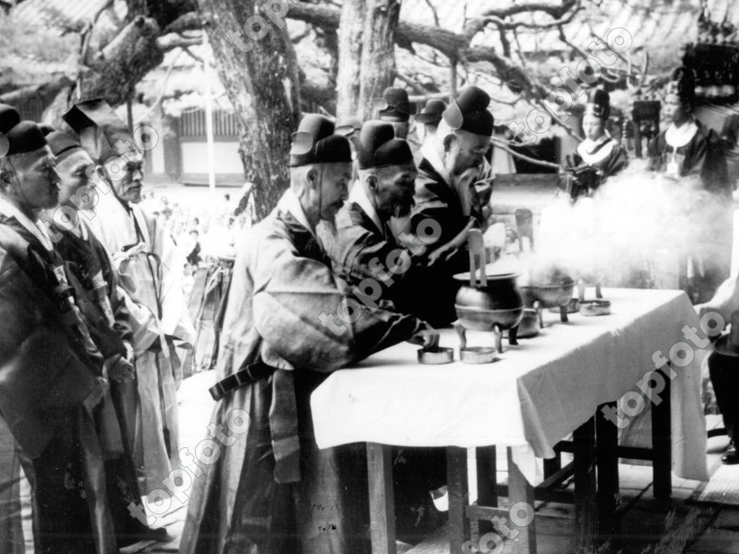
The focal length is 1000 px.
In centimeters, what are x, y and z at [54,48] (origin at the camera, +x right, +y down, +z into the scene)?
(-164, -119, 523)

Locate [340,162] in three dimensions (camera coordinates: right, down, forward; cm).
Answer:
(-12, -49, 426)

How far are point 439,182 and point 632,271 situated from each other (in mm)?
1686

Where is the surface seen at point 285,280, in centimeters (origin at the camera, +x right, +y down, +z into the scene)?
(-34, 1, 401)

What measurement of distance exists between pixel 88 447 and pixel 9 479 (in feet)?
1.21

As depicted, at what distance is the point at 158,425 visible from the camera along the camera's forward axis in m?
5.28

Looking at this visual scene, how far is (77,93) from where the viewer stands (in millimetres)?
5198

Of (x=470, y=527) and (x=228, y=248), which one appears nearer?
(x=470, y=527)

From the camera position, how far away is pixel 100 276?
4834 millimetres

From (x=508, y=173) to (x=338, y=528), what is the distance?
8.67 feet

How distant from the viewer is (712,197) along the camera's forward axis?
5.94m

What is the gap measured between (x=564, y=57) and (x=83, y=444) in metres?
3.42

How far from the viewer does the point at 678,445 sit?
17.8 ft

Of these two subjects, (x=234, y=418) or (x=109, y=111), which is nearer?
(x=234, y=418)

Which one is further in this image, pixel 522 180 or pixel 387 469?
pixel 522 180

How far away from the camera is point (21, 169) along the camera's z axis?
4415 mm

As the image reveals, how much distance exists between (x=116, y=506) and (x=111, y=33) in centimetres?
247

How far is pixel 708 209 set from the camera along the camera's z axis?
595cm

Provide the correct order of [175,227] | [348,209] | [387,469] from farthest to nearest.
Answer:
[175,227] → [348,209] → [387,469]

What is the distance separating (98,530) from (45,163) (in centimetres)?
171

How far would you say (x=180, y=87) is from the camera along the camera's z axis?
5.41 m

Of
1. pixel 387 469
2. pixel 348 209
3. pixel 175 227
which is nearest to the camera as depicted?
pixel 387 469

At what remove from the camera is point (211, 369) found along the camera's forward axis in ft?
19.0
